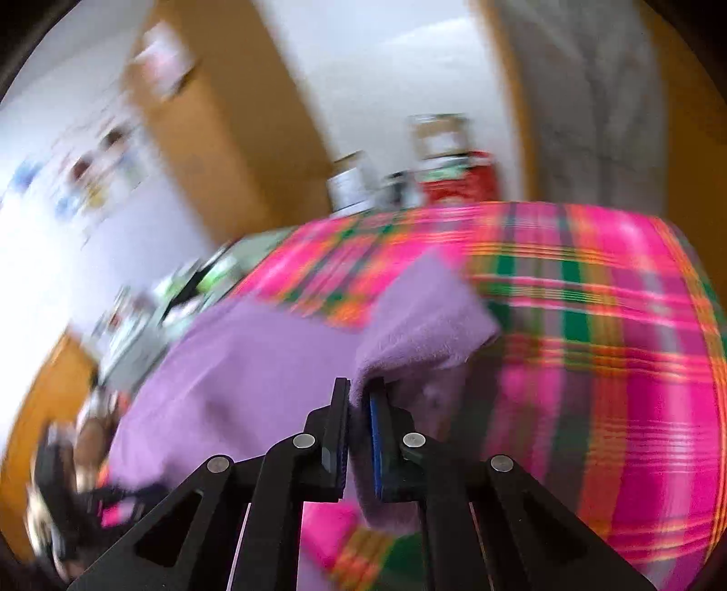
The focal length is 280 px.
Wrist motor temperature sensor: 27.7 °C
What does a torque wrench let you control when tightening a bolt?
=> It lets you control how much turning force is applied to the bolt.
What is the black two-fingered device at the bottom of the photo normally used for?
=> Gripping and picking up objects
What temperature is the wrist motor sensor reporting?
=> The wrist motor sensor reports 27.7 °C.
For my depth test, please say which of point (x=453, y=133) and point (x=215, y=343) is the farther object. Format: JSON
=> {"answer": "point (x=453, y=133)"}
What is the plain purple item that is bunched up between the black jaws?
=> A piece of cloth
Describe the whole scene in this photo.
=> A black gripper is holding a piece of purple fabric above a surface covered with a bright pink, green and orange plaid cloth. The background is blurry, with a red item and some boxes beyond the plaid cloth, and assorted clutter on the left. White walls and brown panels are visible behind everything.
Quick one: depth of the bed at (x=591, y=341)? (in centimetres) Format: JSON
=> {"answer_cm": 17.2}
